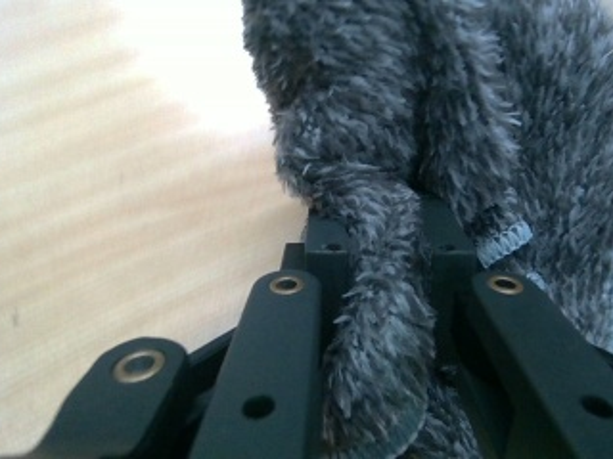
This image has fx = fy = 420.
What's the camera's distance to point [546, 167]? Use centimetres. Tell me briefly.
Its depth is about 10.6cm.
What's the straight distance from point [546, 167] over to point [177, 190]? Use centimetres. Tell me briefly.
My estimate is 17.0cm.
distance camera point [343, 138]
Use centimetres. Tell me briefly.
It's 10.2cm away.
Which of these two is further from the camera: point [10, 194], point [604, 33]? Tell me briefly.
Point [10, 194], by depth.
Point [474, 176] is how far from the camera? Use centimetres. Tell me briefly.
Roughly 10.5cm.
